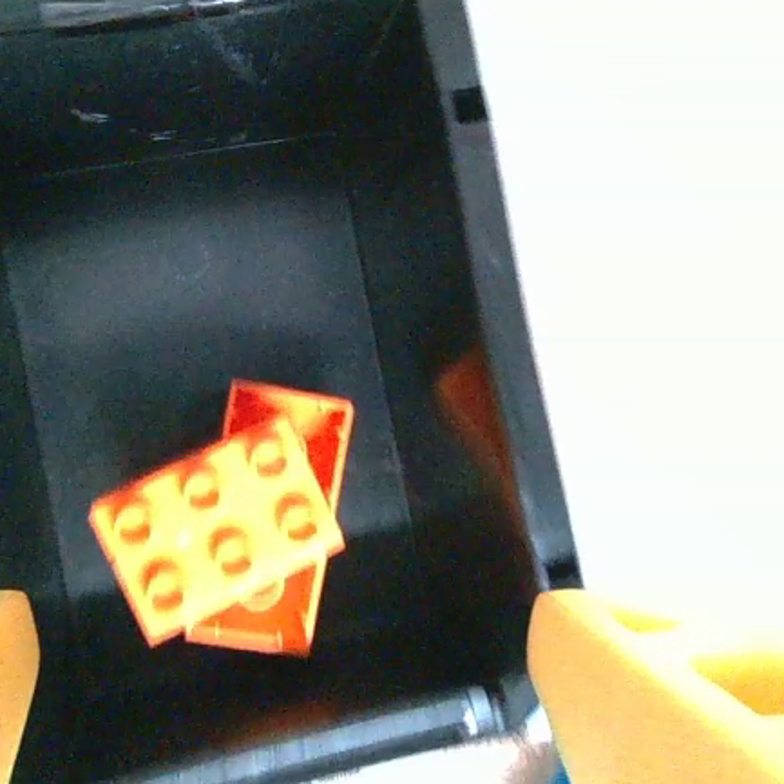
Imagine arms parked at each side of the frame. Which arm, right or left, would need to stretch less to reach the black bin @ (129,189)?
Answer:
left
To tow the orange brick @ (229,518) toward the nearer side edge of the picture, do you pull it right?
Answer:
no
